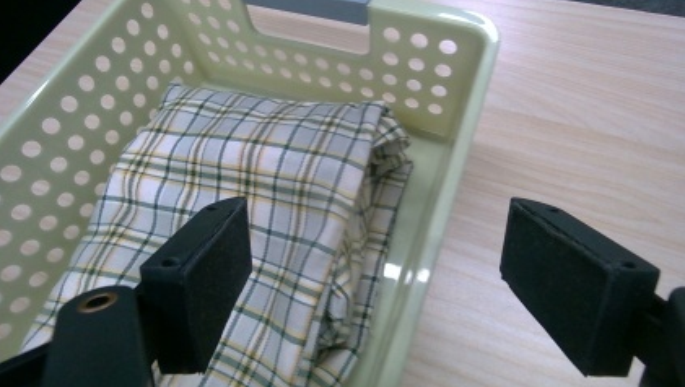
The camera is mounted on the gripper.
Question: Compute the depth of the basket @ x=441, y=137 in camera coordinates.
a. 9.2 inches
b. 5.0 inches
Answer: a.

Question: Straight-line distance, the plaid cloth @ x=267, y=218 to the surface at x=311, y=262?
a. 2.4 inches
b. 1.4 inches
c. 0.9 inches
Answer: b.

Question: Measure the straight-line distance from the surface at x=469, y=38 to the basket @ x=441, y=137.
a. 4.3 inches
b. 2.9 inches
Answer: b.

Question: Find the distance between the surface at x=544, y=86 and the surface at x=283, y=77.
a. 7.2 inches
b. 15.2 inches
Answer: a.

Question: How far back from the lens is the plaid cloth @ x=267, y=218?
a. 11.5 inches
b. 7.2 inches
c. 29.1 inches
d. 18.2 inches
Answer: b.

Question: which one is more distant the surface at x=261, y=252 or the surface at x=544, y=86
a. the surface at x=261, y=252
b. the surface at x=544, y=86
Answer: b.

Question: How far would I have to move to get from the surface at x=158, y=179 to the surface at x=253, y=226 in a straight line?
a. 10.0 inches
b. 3.8 inches
c. 2.4 inches
d. 6.2 inches
Answer: c.

